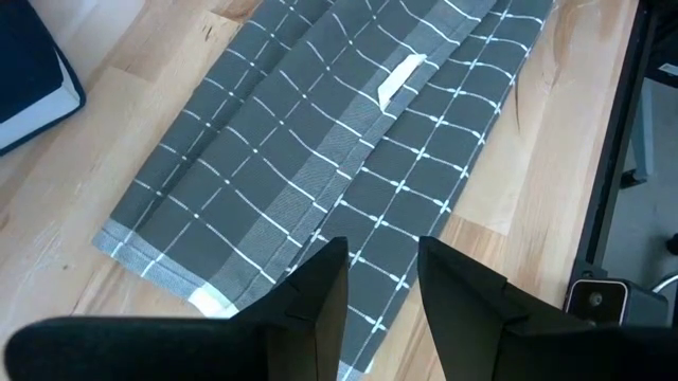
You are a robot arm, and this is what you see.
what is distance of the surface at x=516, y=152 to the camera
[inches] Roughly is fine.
11
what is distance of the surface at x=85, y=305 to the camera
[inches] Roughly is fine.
9
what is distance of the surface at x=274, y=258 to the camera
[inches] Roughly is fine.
10
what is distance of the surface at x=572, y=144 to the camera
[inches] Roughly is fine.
11
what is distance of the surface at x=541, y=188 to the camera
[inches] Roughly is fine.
11
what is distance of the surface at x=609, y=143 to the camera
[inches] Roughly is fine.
12
